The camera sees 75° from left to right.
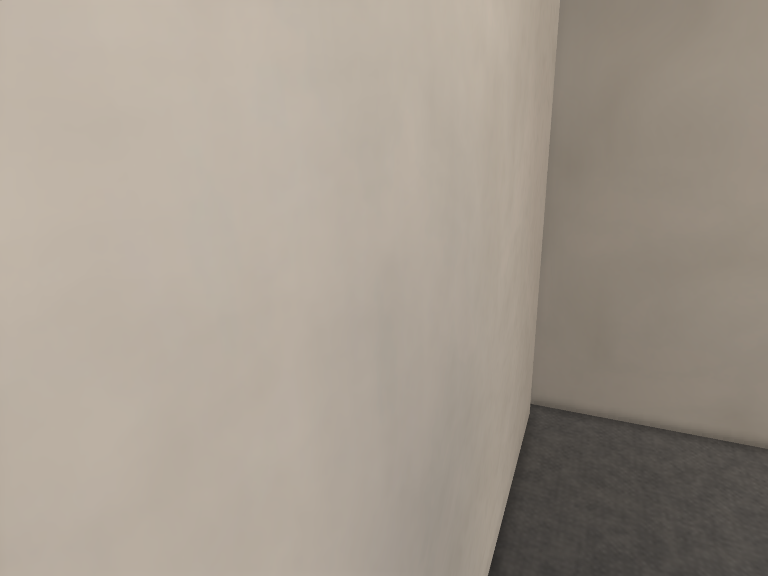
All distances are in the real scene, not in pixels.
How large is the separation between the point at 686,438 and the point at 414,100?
1437 millimetres

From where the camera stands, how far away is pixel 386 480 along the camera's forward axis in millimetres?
401

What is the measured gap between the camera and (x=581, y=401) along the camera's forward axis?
151.2cm

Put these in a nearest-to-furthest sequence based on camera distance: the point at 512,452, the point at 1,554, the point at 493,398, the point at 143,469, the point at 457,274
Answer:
the point at 1,554 < the point at 143,469 < the point at 457,274 < the point at 493,398 < the point at 512,452

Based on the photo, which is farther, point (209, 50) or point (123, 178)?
point (209, 50)

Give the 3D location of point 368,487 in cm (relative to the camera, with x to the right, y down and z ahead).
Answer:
(-1.1, 14.7, 36.7)

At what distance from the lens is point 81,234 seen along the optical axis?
142mm

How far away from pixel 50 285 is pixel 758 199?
1410 mm

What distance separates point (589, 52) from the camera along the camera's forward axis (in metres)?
1.178

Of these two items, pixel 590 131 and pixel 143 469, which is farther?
pixel 590 131

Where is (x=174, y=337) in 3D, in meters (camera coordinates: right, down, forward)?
(-0.075, 0.018, 0.178)

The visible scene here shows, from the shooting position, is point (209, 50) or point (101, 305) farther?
point (209, 50)

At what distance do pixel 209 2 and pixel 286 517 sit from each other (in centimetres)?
23.9

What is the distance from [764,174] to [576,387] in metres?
0.728

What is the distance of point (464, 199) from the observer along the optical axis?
0.533 m

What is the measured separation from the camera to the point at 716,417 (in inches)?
53.93

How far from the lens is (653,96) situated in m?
1.159

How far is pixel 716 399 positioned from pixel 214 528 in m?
1.515

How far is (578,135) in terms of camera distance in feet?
4.105

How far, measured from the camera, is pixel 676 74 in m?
1.127

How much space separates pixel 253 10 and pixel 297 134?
5.4 cm

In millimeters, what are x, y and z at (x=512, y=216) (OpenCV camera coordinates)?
(216, -120, 836)

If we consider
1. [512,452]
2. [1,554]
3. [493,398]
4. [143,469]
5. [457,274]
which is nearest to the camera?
[1,554]
